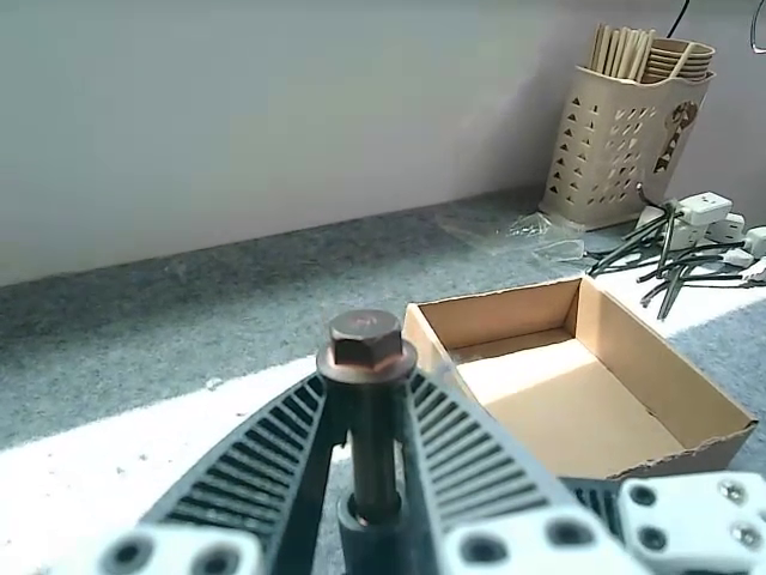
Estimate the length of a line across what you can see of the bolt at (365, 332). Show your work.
True span ≈ 1.2 cm
Edge pixels: (365, 309), (365, 367)
Apparent span = 367 - 309 = 58 px
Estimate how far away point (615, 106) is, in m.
0.522
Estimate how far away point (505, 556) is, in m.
0.074
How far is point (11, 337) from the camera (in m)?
0.382
